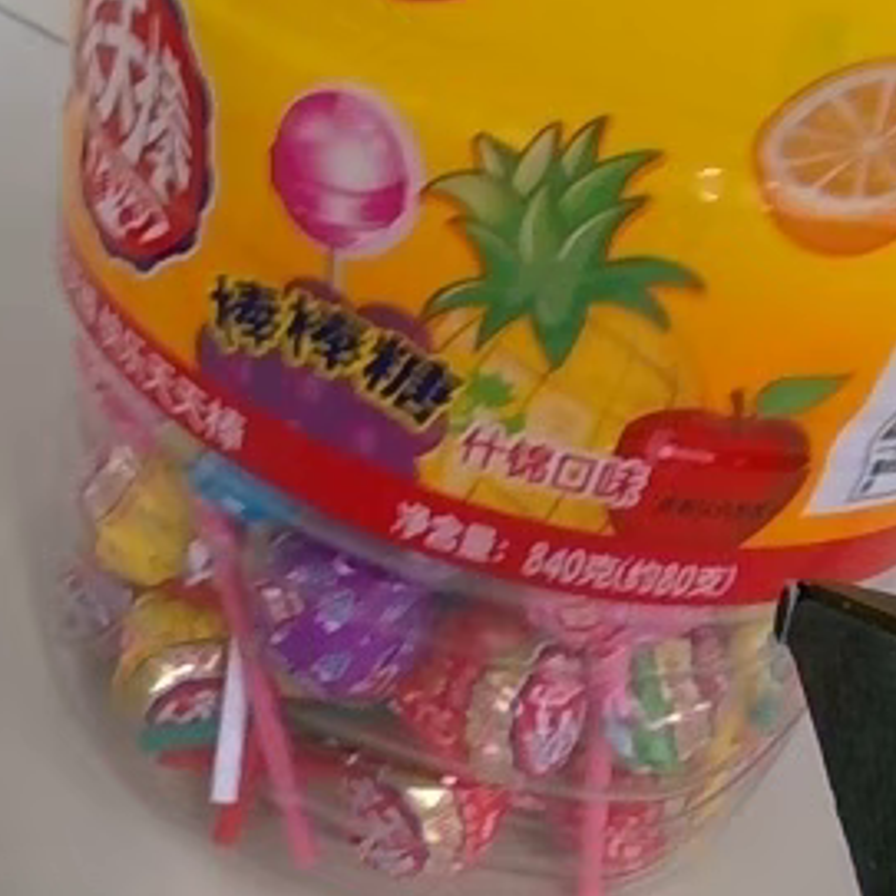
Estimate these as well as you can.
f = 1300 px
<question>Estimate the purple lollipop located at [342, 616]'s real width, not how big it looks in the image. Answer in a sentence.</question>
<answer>The purple lollipop located at [342, 616] is approximately 2 centimeters in width.</answer>
